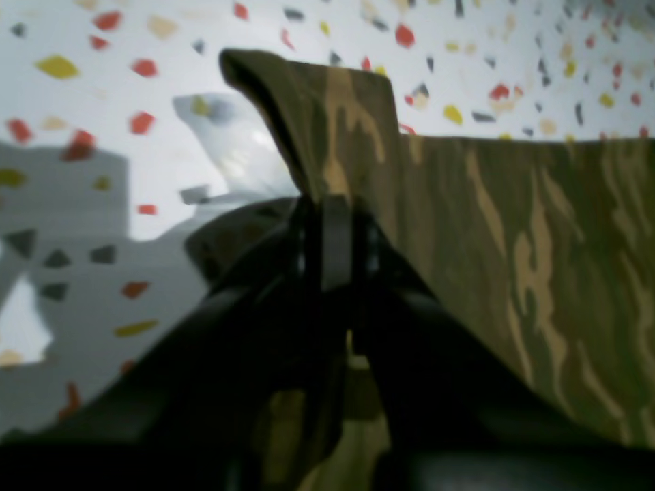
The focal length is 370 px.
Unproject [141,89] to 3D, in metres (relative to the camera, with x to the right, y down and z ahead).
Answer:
(-0.080, -0.067, 0.160)

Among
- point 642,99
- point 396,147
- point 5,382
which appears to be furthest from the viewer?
point 642,99

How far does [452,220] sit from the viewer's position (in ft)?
0.624

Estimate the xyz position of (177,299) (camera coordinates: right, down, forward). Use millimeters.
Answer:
(-60, 22, 149)

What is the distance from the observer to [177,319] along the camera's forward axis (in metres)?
0.148

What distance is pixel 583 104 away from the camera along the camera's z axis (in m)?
0.238

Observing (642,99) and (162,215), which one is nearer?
(162,215)

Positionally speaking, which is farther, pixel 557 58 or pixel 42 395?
pixel 557 58

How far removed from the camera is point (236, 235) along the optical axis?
160 mm

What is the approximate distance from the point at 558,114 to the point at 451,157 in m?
0.091

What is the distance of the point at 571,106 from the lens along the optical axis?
0.771 feet

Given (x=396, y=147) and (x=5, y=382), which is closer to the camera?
(x=5, y=382)

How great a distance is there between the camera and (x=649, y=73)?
0.263m

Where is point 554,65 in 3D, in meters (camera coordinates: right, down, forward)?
(0.145, -0.115, 0.237)

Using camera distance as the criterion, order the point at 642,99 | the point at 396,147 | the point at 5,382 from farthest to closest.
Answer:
the point at 642,99 > the point at 396,147 > the point at 5,382

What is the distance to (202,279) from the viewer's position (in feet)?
0.502

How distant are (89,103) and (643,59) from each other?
35.1 centimetres

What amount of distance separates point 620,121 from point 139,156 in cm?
29.2

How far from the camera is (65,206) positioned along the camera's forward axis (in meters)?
0.144

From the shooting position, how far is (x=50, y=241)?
14.1 cm

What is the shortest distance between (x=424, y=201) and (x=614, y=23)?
217mm

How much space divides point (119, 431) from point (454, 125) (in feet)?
0.677
